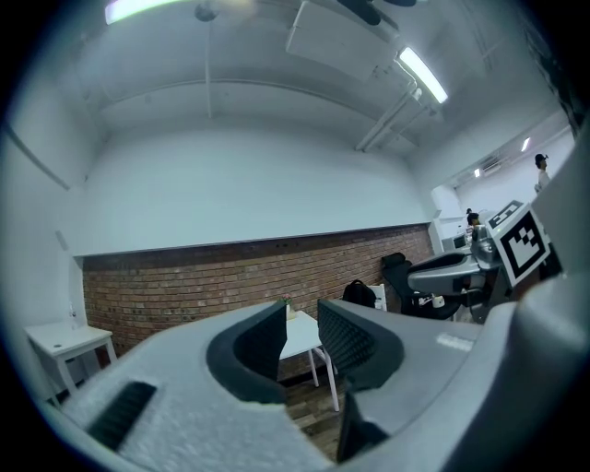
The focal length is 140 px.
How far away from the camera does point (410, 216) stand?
1991 mm

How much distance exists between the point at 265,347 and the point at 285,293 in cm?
120.2

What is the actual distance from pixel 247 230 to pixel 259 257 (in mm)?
274

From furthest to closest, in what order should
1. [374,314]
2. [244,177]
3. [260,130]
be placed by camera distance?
[260,130] → [244,177] → [374,314]

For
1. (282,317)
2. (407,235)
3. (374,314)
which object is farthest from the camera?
(407,235)

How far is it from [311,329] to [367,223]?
129.4 centimetres

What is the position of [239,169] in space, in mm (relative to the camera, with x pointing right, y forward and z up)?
(-572, 1203, 617)

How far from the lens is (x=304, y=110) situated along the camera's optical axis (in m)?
1.521

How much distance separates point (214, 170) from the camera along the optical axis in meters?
1.117

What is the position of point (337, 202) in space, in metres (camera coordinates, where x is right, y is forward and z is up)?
(0.426, 1.480, 0.344)

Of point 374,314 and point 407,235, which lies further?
point 407,235

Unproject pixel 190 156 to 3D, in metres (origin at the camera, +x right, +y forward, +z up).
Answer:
(-1.076, 1.066, 0.767)

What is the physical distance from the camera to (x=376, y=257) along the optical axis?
5.375 ft

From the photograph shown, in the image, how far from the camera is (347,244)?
153.7 cm

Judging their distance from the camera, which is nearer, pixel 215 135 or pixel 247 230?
pixel 247 230

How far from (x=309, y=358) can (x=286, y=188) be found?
1.625 metres

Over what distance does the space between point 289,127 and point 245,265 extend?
1773mm

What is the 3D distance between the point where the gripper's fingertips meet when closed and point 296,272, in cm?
119.4

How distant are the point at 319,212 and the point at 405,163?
2929 millimetres

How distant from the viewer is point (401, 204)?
1974 mm

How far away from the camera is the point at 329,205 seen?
143.0cm

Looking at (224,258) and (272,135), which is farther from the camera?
(272,135)

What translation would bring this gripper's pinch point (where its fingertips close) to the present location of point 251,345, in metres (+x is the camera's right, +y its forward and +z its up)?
(-0.033, -0.050, -0.006)

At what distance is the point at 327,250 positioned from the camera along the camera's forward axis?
4.714 feet

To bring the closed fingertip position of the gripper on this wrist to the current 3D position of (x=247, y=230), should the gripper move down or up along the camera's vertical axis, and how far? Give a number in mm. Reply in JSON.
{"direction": "up", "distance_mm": 75}

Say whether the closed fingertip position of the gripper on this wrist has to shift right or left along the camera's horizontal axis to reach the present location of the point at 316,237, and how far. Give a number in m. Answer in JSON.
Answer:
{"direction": "right", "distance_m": 0.175}

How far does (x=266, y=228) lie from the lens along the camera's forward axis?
1.144 metres
